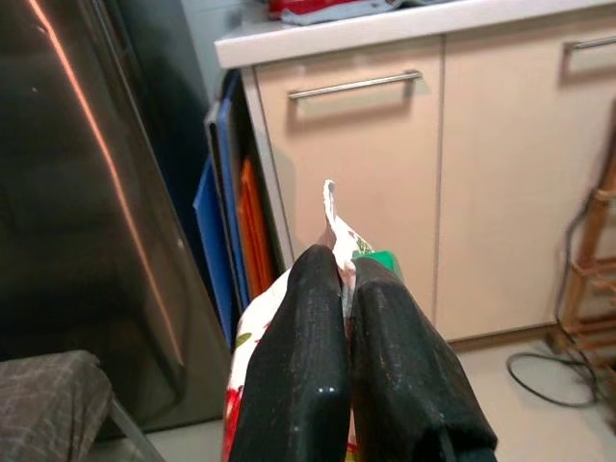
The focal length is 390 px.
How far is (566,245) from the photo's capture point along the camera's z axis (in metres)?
0.796

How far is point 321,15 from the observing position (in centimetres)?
52.7

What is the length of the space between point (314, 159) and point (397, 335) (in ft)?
1.913

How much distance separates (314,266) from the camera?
0.082 metres

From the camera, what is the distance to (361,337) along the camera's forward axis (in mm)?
68

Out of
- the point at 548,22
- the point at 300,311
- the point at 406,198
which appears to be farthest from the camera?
the point at 406,198

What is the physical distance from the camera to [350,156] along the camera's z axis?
0.636 meters

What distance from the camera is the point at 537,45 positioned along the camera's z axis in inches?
22.40

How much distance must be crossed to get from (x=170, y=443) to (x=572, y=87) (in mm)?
1034

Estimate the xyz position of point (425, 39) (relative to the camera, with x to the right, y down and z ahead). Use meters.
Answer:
(0.164, -0.274, 0.551)

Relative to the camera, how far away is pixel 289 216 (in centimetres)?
68.5

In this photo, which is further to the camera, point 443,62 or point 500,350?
point 500,350

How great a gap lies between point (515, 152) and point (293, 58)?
0.407 metres

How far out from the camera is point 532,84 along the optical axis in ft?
1.971

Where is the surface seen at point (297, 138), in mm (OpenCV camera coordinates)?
(-19, -147, 608)

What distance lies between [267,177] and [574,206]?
583 mm

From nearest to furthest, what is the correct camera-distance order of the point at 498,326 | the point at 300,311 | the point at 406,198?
the point at 300,311
the point at 406,198
the point at 498,326

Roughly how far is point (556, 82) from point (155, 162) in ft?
2.016

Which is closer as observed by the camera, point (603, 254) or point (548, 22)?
point (548, 22)

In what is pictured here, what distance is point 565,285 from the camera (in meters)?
0.861

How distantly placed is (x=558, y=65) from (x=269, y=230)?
53.6 cm

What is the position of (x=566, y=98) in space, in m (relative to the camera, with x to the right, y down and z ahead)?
(0.408, -0.215, 0.618)

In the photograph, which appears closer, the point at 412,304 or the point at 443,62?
the point at 412,304
